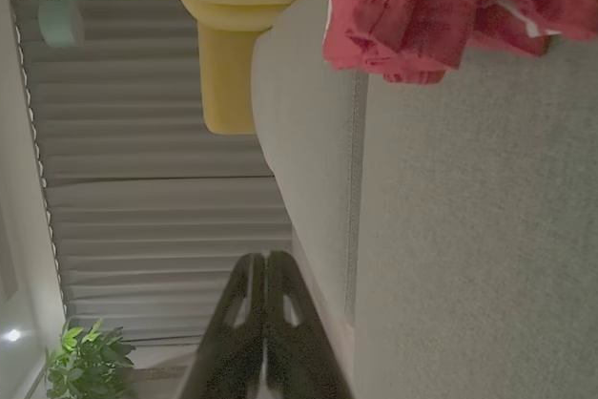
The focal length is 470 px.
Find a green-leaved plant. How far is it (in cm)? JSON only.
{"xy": [89, 367], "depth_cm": 359.1}
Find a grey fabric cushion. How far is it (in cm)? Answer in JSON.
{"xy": [309, 97], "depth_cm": 78.2}
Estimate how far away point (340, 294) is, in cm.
74.2
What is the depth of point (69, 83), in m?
3.654
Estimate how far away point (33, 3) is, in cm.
341.2
